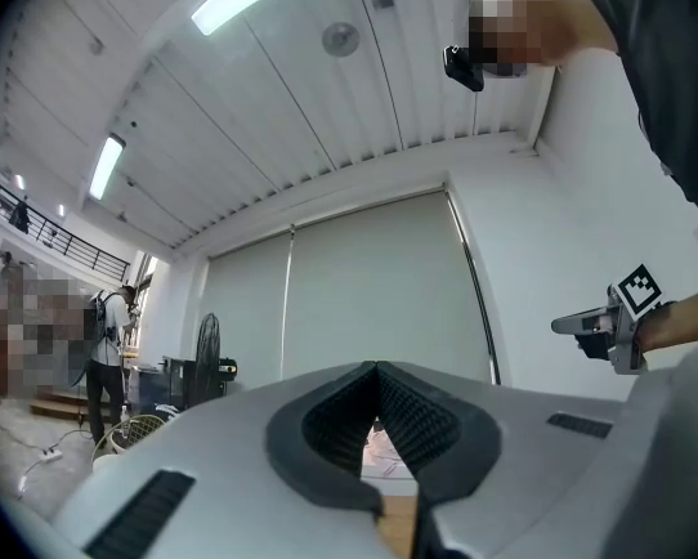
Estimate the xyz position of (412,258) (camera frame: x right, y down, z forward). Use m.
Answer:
(0.535, -0.178, 1.567)

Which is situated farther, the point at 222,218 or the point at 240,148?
the point at 222,218

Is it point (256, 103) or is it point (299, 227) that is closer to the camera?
point (256, 103)

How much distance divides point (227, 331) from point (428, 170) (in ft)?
9.075

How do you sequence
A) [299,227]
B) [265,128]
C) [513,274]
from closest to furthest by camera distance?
1. [513,274]
2. [265,128]
3. [299,227]

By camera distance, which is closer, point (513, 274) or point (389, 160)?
point (513, 274)

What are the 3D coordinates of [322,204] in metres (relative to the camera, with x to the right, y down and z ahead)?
(-0.285, -0.779, 1.935)

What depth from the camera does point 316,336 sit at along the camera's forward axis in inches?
66.01

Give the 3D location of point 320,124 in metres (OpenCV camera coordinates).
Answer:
(-0.280, -1.307, 1.372)

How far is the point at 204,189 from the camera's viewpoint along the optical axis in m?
1.918

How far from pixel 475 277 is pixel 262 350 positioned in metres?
2.060

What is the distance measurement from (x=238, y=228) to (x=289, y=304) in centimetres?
128.6

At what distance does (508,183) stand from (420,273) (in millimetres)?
1107

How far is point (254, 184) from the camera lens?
1.958 meters

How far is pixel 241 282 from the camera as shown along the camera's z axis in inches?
90.12

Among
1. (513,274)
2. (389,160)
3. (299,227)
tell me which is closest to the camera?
(513,274)

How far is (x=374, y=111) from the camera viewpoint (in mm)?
1259

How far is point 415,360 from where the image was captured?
1.320m

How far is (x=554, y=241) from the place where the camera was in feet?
3.070

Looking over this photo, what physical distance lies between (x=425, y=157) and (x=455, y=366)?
1803 mm

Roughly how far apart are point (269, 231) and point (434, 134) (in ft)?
6.868

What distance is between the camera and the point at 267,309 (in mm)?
1981

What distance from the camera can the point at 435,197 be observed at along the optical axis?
165.6 cm
